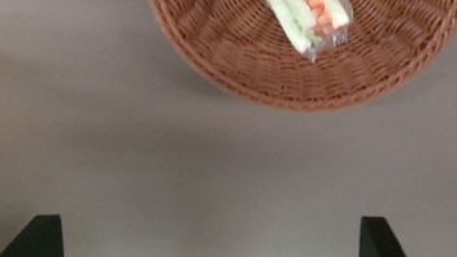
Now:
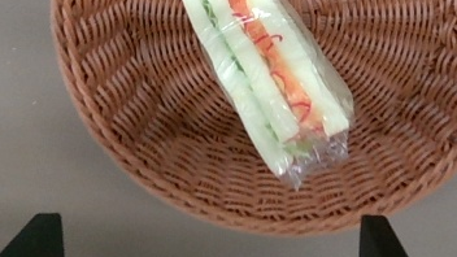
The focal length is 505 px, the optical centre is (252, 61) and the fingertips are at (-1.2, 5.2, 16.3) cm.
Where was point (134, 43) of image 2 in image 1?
out of view
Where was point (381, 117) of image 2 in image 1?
[373, 30]
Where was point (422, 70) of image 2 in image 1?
out of view
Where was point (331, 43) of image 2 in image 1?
out of view
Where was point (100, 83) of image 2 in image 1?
out of view
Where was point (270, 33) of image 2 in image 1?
out of view
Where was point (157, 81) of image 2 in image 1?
out of view
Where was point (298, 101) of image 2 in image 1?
[316, 4]
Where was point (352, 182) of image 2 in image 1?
[349, 76]
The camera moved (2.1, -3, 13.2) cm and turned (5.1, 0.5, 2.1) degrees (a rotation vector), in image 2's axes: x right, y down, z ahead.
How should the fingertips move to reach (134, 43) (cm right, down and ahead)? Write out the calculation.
In image 1: out of view, so can't triangulate
Depth ≈ 35.7 cm
Right of the camera = (x − centre x) × depth / focal length = (134 − 252) × 35.7 / 505 = -8.3 cm
Down from the camera = (y − centre y) × depth / focal length = (43 − 61) × 35.7 / 505 = -1.3 cm
Offset = (right, down, depth) − fingertips = (-8.3, -1.3, 35.7) − (-1.2, 5.2, 16.3) = (-7.1, -6.5, 19.4) cm
Is that point where the fingertips would close? no
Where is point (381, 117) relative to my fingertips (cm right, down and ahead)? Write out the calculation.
In image 1: (373, 30)
Lens distortion: small
With the camera's turn undone = (373, 30) rotated by (-5.1, -0.5, -2.1) degrees = (368, 71)
Parallax in y = 71 − 117 = -46 px
Pixels from centre = 71 − 61 = 10 px
Depth = (focal length × move down − pixels from centre × move ahead) / parallax = (505 × (-3) − 10 × 13.2) / (-46) = (-1515 − 132) / (-46) = -1647 / (-46) = 35.8 cm
Right of the camera = (x − centre x) × depth / focal length = (381 − 252) × 35.8 / 505 = 9.1 cm
Down from the camera = (y − centre y) × depth / focal length = (117 − 61) × 35.8 / 505 = 4.0 cm
Offset = (right, down, depth) − fingertips = (9.1, 4.0, 35.8) − (-1.2, 5.2, 16.3) = (10.3, -1.2, 19.5) cm
Is that point where the fingertips would close? no
